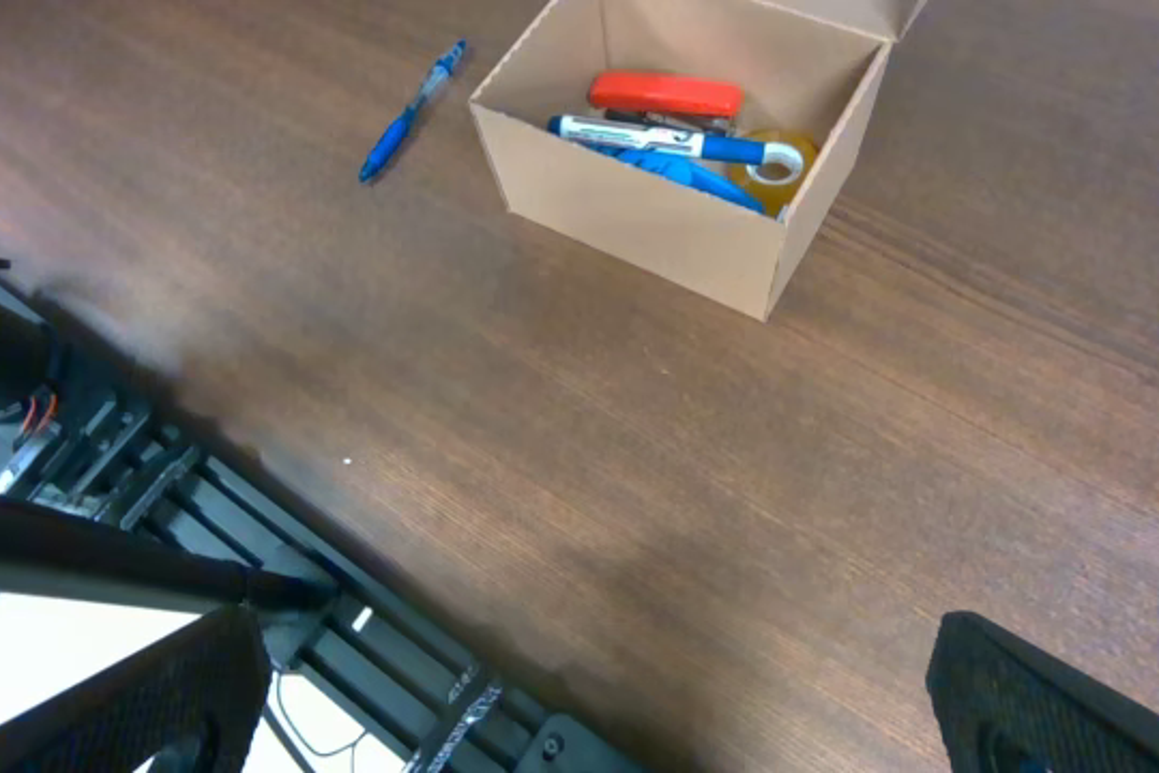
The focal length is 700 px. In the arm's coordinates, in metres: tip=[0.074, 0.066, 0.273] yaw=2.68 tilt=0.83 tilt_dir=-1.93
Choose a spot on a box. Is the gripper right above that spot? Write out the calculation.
Box: at (801, 50)
Spot straight below the gripper: (662, 667)
Error right in the image ≈ 0.090 m
Error up in the image ≈ 0.333 m
Image right, in the arm's axes = (cos(yaw), sin(yaw)) = (cos(2.68), sin(2.68)) = (-0.895, 0.445)
Image up, in the arm's axes = (-sin(yaw), cos(yaw)) = (-0.445, -0.895)
Move = error right * image right + error up * image up = 0.090 * (-0.895, 0.445) + 0.333 * (-0.445, -0.895) = (-0.229, -0.258) m
Goal = tip + move = (0.074, 0.066) + (-0.229, -0.258) = (-0.155, -0.192) m
Distance to move = sqrt((-0.229)^2 + (-0.258)^2) = 0.345 m
Lined up (within 0.02 m)? 0.345 >= 0.02, so no
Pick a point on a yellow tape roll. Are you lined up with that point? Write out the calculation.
Yellow tape roll: at (747, 174)
Spot straight below the gripper: (662, 667)
Error right in the image ≈ 0.061 m
Error up in the image ≈ 0.296 m
Image right, in the arm's axes = (cos(yaw), sin(yaw)) = (cos(2.68), sin(2.68)) = (-0.895, 0.445)
Image up, in the arm's axes = (-sin(yaw), cos(yaw)) = (-0.445, -0.895)
Move = error right * image right + error up * image up = 0.061 * (-0.895, 0.445) + 0.296 * (-0.445, -0.895) = (-0.186, -0.238) m
Goal = tip + move = (0.074, 0.066) + (-0.186, -0.238) = (-0.112, -0.172) m
Distance to move = sqrt((-0.186)^2 + (-0.238)^2) = 0.302 m
Lined up (within 0.02 m)? 0.302 >= 0.02, so no
